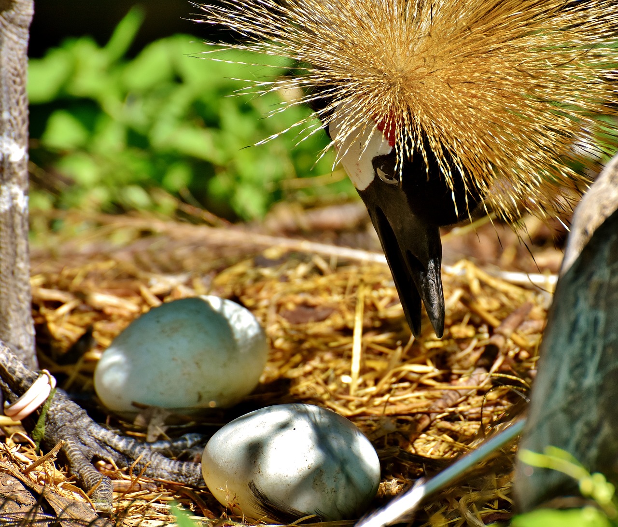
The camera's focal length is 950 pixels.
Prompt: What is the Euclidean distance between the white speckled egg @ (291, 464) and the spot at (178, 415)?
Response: 10.3 cm

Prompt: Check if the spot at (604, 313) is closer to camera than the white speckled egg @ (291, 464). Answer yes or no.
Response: yes

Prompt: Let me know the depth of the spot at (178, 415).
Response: 50.3 cm

